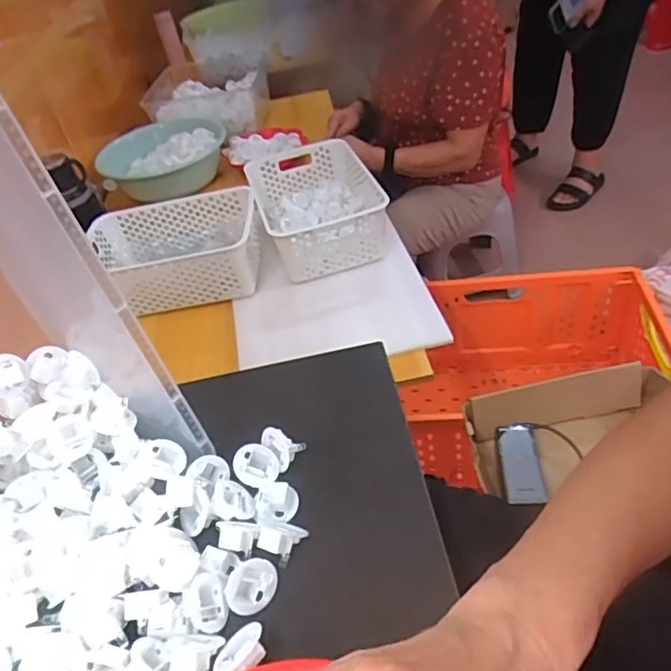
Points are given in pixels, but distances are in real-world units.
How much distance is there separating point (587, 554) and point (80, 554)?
29.6cm

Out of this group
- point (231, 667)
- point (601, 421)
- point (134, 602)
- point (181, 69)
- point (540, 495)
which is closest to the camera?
point (231, 667)

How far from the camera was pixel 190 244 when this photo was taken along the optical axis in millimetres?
1123

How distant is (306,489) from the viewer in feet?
1.350

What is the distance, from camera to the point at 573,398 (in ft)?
2.886

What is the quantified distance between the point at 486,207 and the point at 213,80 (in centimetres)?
114.7

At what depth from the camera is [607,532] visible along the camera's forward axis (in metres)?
0.282

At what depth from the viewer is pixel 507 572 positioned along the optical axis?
0.268 m

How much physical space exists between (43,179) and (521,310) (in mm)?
1236

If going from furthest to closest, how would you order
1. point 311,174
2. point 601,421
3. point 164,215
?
point 311,174, point 164,215, point 601,421

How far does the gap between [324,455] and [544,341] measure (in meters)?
1.129

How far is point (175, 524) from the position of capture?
1.288 ft

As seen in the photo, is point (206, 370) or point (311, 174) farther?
point (311, 174)

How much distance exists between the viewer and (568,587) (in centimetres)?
25.8

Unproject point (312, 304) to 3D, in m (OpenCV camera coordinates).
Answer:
(-0.038, -0.051, 0.953)

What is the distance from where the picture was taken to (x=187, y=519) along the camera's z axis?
392 millimetres

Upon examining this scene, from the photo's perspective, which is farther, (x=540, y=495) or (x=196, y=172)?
(x=196, y=172)

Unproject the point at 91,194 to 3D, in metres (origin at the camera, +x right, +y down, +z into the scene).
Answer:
(-0.470, -0.271, 1.111)

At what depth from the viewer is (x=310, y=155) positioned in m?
1.194

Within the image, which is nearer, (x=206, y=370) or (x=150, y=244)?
(x=206, y=370)

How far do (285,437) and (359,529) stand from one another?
8.7cm

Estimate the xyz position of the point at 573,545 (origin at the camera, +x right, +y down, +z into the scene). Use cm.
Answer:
(11.4, 10.0, 27.7)

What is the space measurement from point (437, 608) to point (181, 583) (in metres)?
0.155
